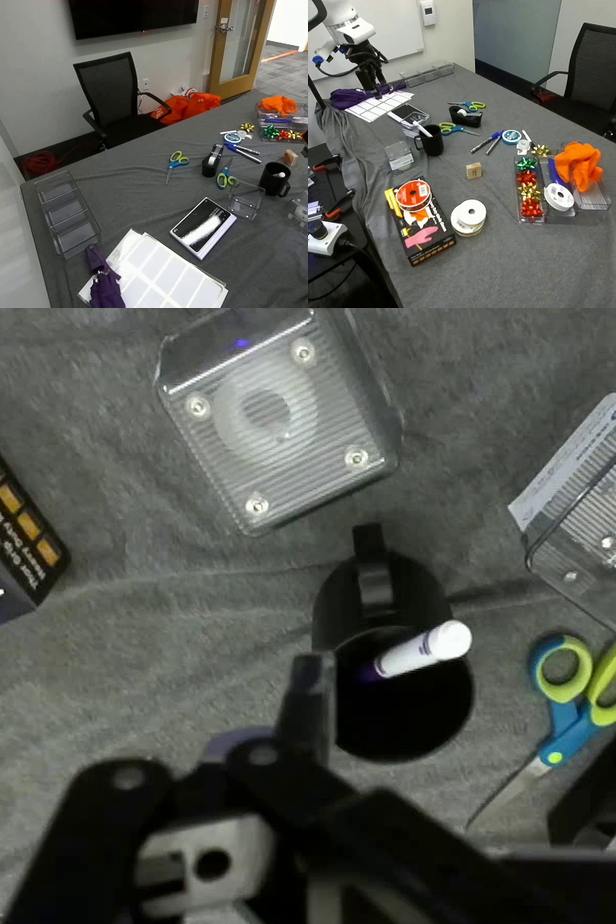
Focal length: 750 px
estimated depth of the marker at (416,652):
35.8 cm.
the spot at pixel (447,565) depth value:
46.0 cm.
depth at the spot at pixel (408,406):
40.9 cm.
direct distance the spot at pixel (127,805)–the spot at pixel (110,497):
36.1 cm.
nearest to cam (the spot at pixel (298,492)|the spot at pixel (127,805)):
The spot at pixel (127,805).
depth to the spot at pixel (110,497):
44.3 cm.
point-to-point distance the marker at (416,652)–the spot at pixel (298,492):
9.4 cm.
